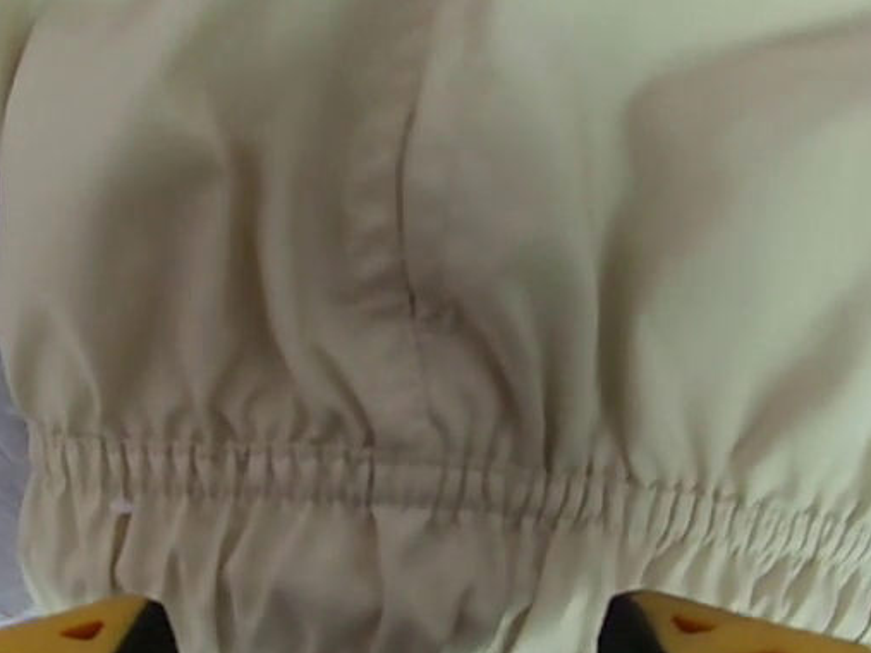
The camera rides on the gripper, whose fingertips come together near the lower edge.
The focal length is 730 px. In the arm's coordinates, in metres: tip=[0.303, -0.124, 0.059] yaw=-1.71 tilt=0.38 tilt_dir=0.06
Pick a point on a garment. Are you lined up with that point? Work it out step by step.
Garment: pixel (548, 155)
Where the gripper would land: (414, 549)
Offset right in the picture ≈ 0.021 m
Offset up in the picture ≈ 0.066 m
Picture right, in the arm's axes = (cos(yaw), sin(yaw)) = (cos(-1.71), sin(-1.71)) = (-0.139, -0.990)
Picture up, in the arm's axes = (-sin(yaw), cos(yaw)) = (0.990, -0.139)
Move = offset right × picture right + offset up × picture up = 0.021 × (-0.139, -0.990) + 0.066 × (0.990, -0.139) = (0.062, -0.030) m
Target = tip + move = (0.303, -0.124) + (0.062, -0.030) = (0.365, -0.154) m
Distance to move = √(0.062² + (-0.030)²) = 0.069 m
Lined up (within 0.02 m)? 0.069 ≥ 0.02, so no
